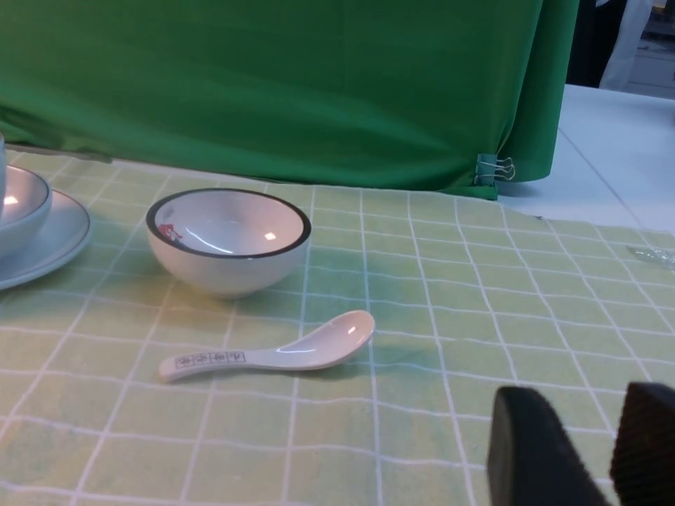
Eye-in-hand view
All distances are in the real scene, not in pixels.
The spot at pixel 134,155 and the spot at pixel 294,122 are 163 millimetres apart.
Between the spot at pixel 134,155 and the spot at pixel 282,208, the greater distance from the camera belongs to the spot at pixel 134,155.
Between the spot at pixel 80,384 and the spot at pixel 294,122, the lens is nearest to the spot at pixel 80,384.
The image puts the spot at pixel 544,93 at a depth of 622 millimetres.
